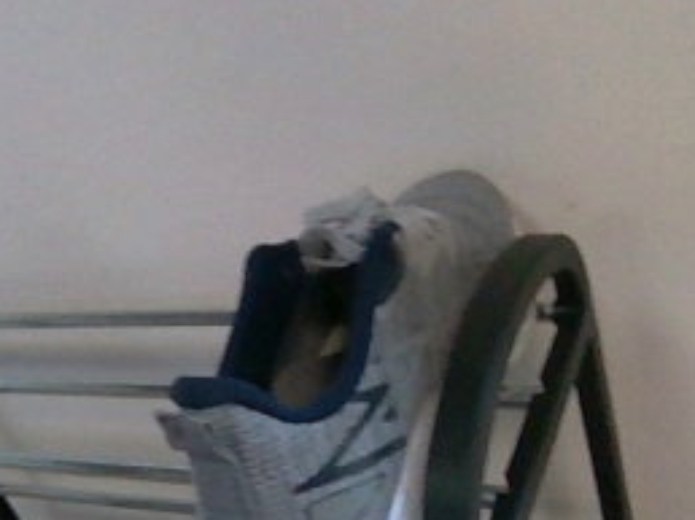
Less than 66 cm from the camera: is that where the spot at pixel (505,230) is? Yes.
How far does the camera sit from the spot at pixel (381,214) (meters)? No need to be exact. 0.39 m.
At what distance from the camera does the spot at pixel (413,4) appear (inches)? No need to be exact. 18 in.
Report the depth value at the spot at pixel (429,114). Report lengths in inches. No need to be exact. 19 in.
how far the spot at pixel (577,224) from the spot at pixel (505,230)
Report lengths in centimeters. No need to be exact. 4 cm.
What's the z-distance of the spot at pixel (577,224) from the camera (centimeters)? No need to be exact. 49 cm.
